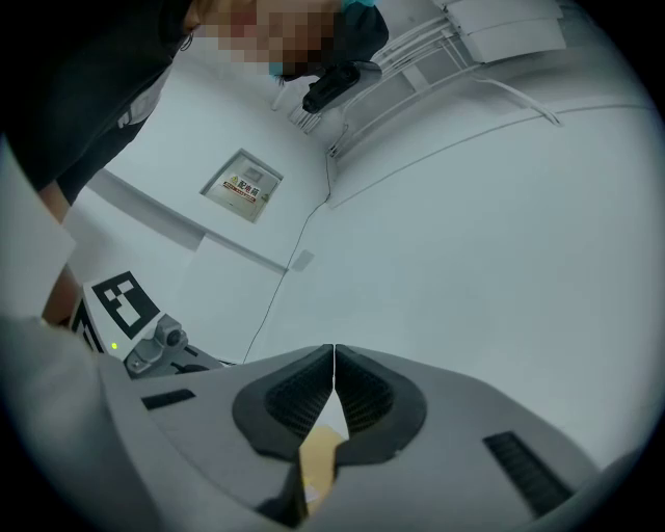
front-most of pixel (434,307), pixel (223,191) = pixel (434,307)
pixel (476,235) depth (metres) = 0.422
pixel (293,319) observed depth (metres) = 1.065
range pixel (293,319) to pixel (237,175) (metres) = 1.251
